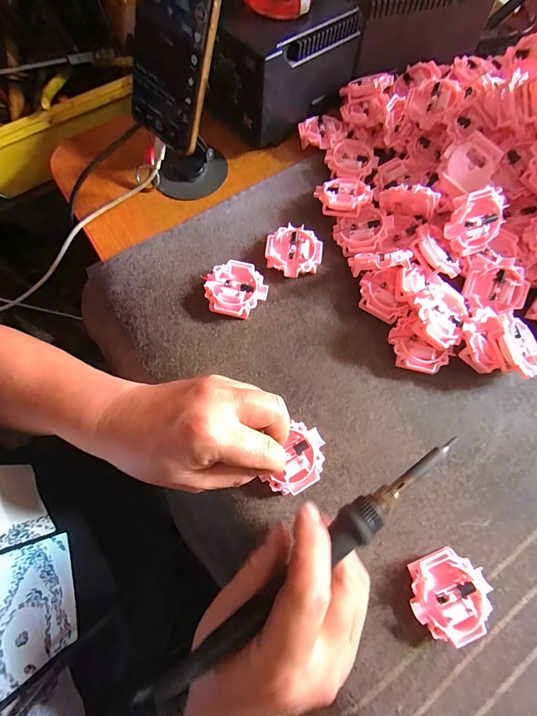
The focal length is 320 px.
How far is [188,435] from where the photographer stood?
0.611 ft

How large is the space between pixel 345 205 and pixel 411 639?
355 millimetres

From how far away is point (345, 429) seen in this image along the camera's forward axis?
0.27 meters

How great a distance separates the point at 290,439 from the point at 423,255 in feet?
0.67

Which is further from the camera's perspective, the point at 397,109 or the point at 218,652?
the point at 397,109

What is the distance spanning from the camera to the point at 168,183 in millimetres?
344

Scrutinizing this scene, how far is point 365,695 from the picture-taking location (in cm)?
21.3

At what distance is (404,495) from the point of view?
252mm

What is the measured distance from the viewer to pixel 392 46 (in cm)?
36.9

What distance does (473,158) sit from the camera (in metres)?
0.30

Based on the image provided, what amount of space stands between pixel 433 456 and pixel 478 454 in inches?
3.76

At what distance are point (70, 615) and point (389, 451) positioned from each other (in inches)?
11.18

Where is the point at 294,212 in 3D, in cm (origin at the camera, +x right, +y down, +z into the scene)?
(2.7, -15.2, 33.5)

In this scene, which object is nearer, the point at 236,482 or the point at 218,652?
the point at 218,652

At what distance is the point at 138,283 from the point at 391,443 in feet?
0.87

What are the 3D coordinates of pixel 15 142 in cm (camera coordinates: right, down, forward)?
(-28.6, -24.4, 36.3)

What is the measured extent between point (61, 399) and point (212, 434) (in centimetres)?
12.2

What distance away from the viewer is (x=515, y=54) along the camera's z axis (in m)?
0.33

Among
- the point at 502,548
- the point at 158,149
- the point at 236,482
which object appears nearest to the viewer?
the point at 236,482

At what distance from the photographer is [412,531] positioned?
0.802 feet

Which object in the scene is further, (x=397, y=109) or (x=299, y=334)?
(x=397, y=109)

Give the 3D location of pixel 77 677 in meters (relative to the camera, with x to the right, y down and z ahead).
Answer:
(-0.137, 0.229, 0.229)

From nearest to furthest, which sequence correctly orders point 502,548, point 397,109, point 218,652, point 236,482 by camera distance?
point 218,652, point 236,482, point 502,548, point 397,109
